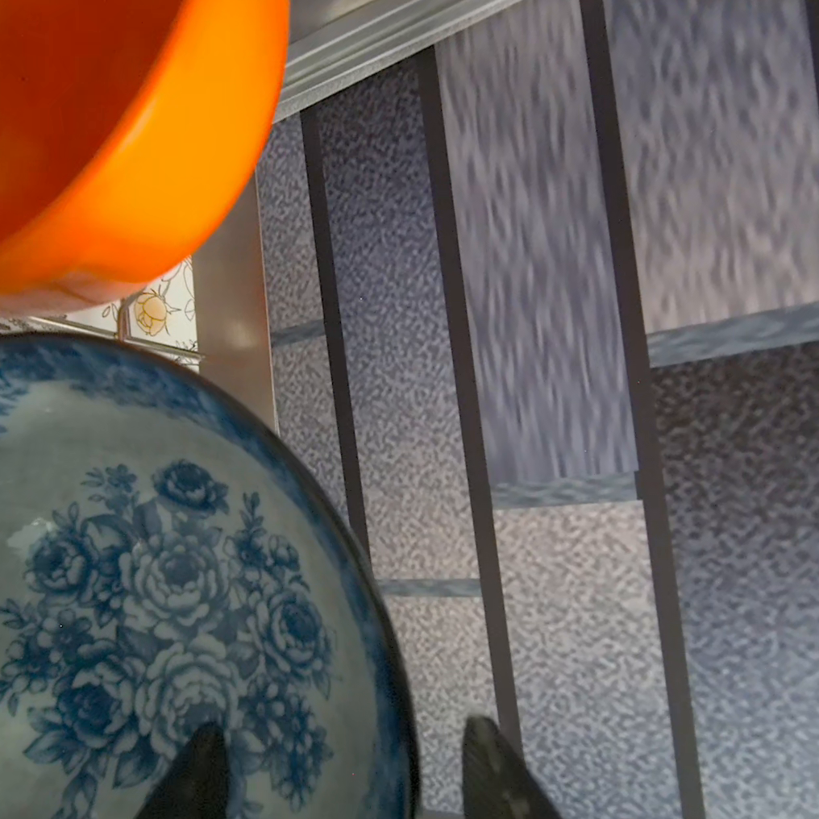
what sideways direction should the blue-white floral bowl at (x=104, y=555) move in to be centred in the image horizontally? right
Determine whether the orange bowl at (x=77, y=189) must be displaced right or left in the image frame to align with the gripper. right
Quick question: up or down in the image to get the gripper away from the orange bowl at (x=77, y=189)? down
